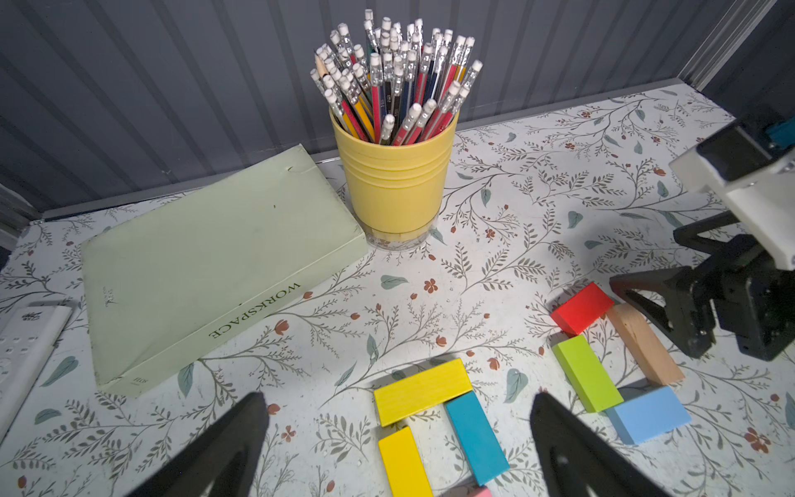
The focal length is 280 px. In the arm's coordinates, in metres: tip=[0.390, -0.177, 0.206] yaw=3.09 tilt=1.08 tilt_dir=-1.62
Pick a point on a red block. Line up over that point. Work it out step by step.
Red block: at (589, 304)
Going straight down, the gripper lands at: (396, 434)
Error right in the image ≈ 0.207 m
Error up in the image ≈ 0.110 m
Image right, in the arm's axes = (cos(yaw), sin(yaw)) = (cos(3.09), sin(3.09)) = (-0.999, 0.052)
Image up, in the arm's axes = (-sin(yaw), cos(yaw)) = (-0.052, -0.999)
Move = error right * image right + error up * image up = 0.207 * (-0.999, 0.052) + 0.110 * (-0.052, -0.999) = (-0.213, -0.099) m
Target = tip + move = (0.390, -0.177) + (-0.213, -0.099) = (0.177, -0.276) m
Distance to move = sqrt((-0.213)^2 + (-0.099)^2) = 0.235 m
Lined up already (within 0.02 m)? 0.235 >= 0.02, so no
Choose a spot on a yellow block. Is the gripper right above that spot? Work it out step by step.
Yellow block: at (440, 384)
Going straight down, the gripper lands at: (396, 434)
Error right in the image ≈ 0.041 m
Error up in the image ≈ 0.038 m
Image right, in the arm's axes = (cos(yaw), sin(yaw)) = (cos(3.09), sin(3.09)) = (-0.999, 0.052)
Image up, in the arm's axes = (-sin(yaw), cos(yaw)) = (-0.052, -0.999)
Move = error right * image right + error up * image up = 0.041 * (-0.999, 0.052) + 0.038 * (-0.052, -0.999) = (-0.043, -0.036) m
Target = tip + move = (0.390, -0.177) + (-0.043, -0.036) = (0.347, -0.213) m
Distance to move = sqrt((-0.043)^2 + (-0.036)^2) = 0.056 m
Lined up (within 0.02 m)? 0.056 >= 0.02, so no
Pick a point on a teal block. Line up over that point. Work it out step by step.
Teal block: at (487, 459)
Going straight down, the gripper lands at: (396, 434)
Error right in the image ≈ 0.076 m
Error up in the image ≈ -0.017 m
Image right, in the arm's axes = (cos(yaw), sin(yaw)) = (cos(3.09), sin(3.09)) = (-0.999, 0.052)
Image up, in the arm's axes = (-sin(yaw), cos(yaw)) = (-0.052, -0.999)
Move = error right * image right + error up * image up = 0.076 * (-0.999, 0.052) + (-0.017) * (-0.052, -0.999) = (-0.075, 0.021) m
Target = tip + move = (0.390, -0.177) + (-0.075, 0.021) = (0.315, -0.156) m
Distance to move = sqrt((-0.075)^2 + 0.021^2) = 0.078 m
Lined up already (within 0.02 m)? 0.078 >= 0.02, so no
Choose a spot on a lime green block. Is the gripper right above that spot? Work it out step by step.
Lime green block: at (584, 370)
Going straight down, the gripper lands at: (396, 434)
Error right in the image ≈ 0.180 m
Error up in the image ≈ 0.048 m
Image right, in the arm's axes = (cos(yaw), sin(yaw)) = (cos(3.09), sin(3.09)) = (-0.999, 0.052)
Image up, in the arm's axes = (-sin(yaw), cos(yaw)) = (-0.052, -0.999)
Move = error right * image right + error up * image up = 0.180 * (-0.999, 0.052) + 0.048 * (-0.052, -0.999) = (-0.182, -0.039) m
Target = tip + move = (0.390, -0.177) + (-0.182, -0.039) = (0.208, -0.216) m
Distance to move = sqrt((-0.182)^2 + (-0.039)^2) = 0.186 m
Lined up (within 0.02 m)? 0.186 >= 0.02, so no
